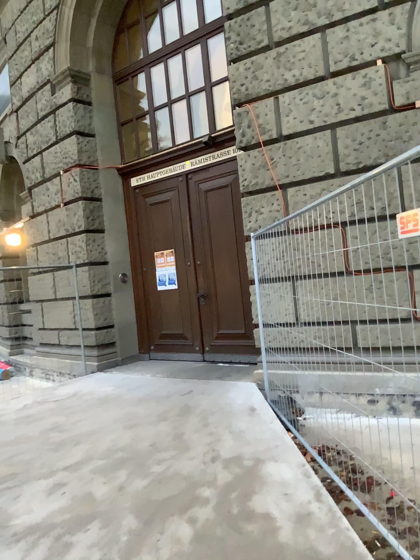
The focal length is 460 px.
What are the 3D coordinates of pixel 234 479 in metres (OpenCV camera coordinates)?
(0.17, 1.37, 3.10)

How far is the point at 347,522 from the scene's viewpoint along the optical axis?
2.81 m

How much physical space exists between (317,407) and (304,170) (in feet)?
8.74

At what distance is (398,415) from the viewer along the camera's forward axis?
221cm

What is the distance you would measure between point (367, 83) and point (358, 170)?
87 cm

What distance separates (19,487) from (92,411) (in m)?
1.57

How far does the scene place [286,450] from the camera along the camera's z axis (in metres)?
3.44

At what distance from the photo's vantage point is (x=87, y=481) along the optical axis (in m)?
3.25

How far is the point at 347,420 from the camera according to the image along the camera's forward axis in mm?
2650

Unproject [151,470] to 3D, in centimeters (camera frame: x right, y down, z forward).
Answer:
(-42, 141, 334)

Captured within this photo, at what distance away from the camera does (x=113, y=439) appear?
157 inches

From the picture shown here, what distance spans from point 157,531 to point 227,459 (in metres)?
0.95

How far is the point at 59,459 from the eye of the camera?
3.68 meters

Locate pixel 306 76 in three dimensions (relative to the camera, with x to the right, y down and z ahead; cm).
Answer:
(103, -209, 492)

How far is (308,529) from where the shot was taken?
2.48m

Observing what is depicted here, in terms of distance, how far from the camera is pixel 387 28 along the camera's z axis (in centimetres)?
449
